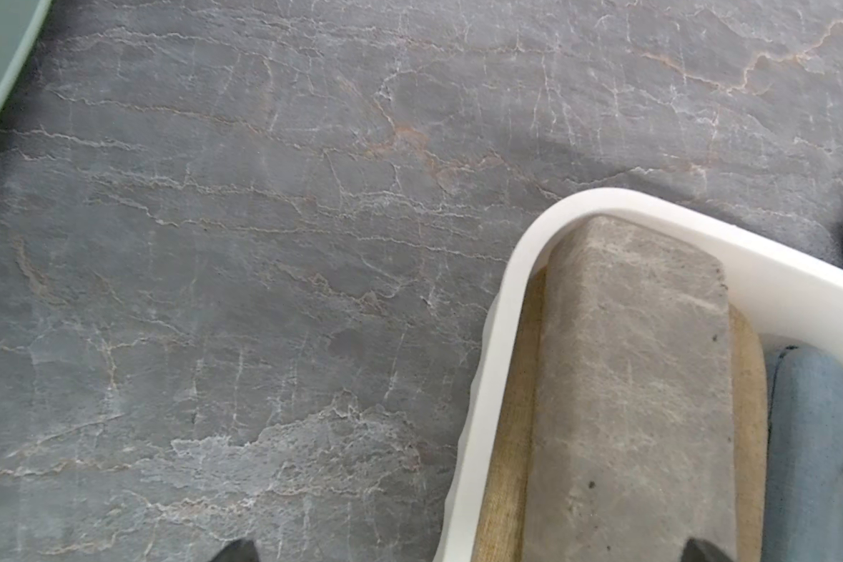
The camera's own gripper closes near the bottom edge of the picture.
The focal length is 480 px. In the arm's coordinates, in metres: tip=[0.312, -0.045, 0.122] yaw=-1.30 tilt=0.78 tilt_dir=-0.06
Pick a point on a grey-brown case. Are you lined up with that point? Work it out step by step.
Grey-brown case: at (621, 447)
Going straight down, the gripper lands at: (387, 483)
Offset right in the picture: about 0.064 m
Offset up in the picture: about 0.017 m
Picture right, in the arm's axes = (cos(yaw), sin(yaw)) = (cos(-1.30), sin(-1.30)) = (0.267, -0.964)
Picture up, in the arm's axes = (-sin(yaw), cos(yaw)) = (0.964, 0.267)
Move = offset right * picture right + offset up * picture up = 0.064 * (0.267, -0.964) + 0.017 * (0.964, 0.267) = (0.033, -0.057) m
Goal = tip + move = (0.312, -0.045) + (0.033, -0.057) = (0.345, -0.102) m
Length of the move = sqrt(0.033^2 + (-0.057)^2) = 0.066 m
Lined up (within 0.02 m)? 0.066 >= 0.02, so no
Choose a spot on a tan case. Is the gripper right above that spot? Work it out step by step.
Tan case: at (496, 522)
Going straight down, the gripper lands at: (387, 483)
Offset right in the picture: about 0.035 m
Offset up in the picture: about -0.010 m
Picture right, in the arm's axes = (cos(yaw), sin(yaw)) = (cos(-1.30), sin(-1.30)) = (0.267, -0.964)
Picture up, in the arm's axes = (-sin(yaw), cos(yaw)) = (0.964, 0.267)
Move = offset right * picture right + offset up * picture up = 0.035 * (0.267, -0.964) + (-0.010) * (0.964, 0.267) = (0.000, -0.036) m
Goal = tip + move = (0.312, -0.045) + (0.000, -0.036) = (0.312, -0.081) m
Length of the move = sqrt(0.000^2 + (-0.036)^2) = 0.036 m
Lined up (within 0.02 m)? 0.036 >= 0.02, so no
